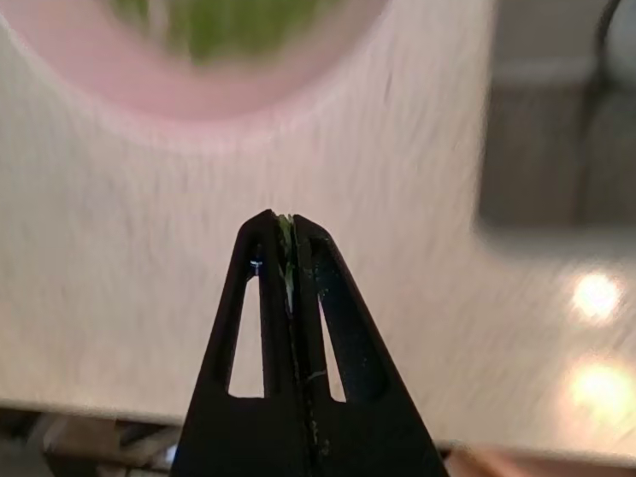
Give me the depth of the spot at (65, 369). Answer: 265 mm
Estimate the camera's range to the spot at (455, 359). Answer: 240 mm
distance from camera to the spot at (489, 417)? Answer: 247 mm
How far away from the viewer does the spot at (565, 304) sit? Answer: 228 mm
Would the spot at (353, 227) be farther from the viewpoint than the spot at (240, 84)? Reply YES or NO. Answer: YES
